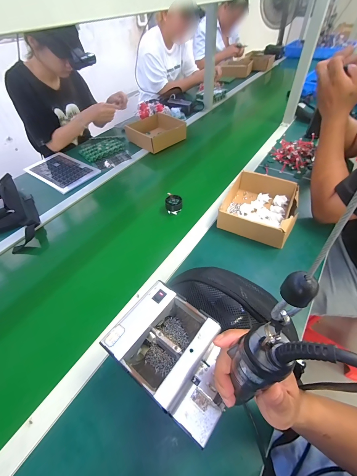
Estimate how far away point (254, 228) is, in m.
0.610
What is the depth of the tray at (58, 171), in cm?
87.4
